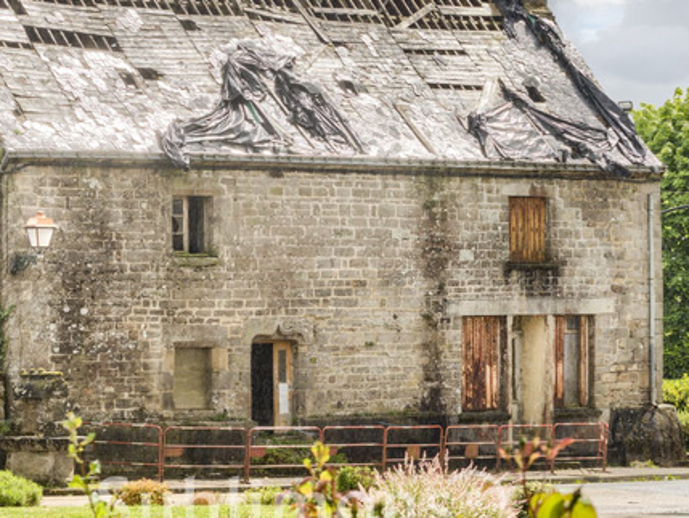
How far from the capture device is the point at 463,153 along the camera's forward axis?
27.3m

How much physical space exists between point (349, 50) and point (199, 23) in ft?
9.52

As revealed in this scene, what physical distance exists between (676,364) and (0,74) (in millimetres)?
30516

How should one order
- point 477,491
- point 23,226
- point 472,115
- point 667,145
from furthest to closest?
point 667,145, point 472,115, point 23,226, point 477,491

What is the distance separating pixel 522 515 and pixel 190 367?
33.1 ft

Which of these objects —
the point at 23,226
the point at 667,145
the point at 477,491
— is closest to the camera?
the point at 477,491

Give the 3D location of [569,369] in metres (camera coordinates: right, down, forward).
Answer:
(4.06, 1.99, 28.28)

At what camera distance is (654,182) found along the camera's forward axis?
2909cm

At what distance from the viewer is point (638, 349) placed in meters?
28.9

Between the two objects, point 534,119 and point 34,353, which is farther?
point 534,119

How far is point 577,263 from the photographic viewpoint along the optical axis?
28255 millimetres

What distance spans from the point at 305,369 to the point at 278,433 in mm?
1274

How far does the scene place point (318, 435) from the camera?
2564cm

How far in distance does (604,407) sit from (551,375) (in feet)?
4.22

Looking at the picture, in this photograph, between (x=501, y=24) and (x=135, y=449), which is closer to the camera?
(x=135, y=449)

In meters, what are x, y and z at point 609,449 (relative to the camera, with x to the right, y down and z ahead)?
(4.78, 3.43, 28.29)

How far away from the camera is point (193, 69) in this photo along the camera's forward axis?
2664 cm

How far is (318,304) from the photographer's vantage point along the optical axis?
26.0m

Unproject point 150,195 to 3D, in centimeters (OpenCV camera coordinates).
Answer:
(-306, -100, 2447)

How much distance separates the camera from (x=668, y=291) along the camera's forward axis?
48.1 metres

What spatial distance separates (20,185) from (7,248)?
3.24 ft

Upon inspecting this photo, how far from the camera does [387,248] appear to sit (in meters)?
26.5
